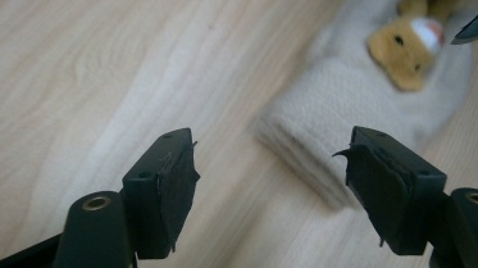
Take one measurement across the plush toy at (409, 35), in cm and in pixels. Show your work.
True size ≈ 2.9 cm
Edges: (387, 25), (438, 49)
Size in the image = sqrt((438 - 387)^2 + (49 - 25)^2) = 56 px
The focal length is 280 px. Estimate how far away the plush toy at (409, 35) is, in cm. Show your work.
Distance from the camera = focal length * true size / size in the image = 280 * 2.9 / 56 = 14.5 cm
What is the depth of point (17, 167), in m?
0.153
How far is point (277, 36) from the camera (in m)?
0.201
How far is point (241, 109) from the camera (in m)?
0.181
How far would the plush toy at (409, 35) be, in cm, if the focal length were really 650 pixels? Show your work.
Distance from the camera = focal length * true size / size in the image = 650 * 2.9 / 56 = 33.7 cm
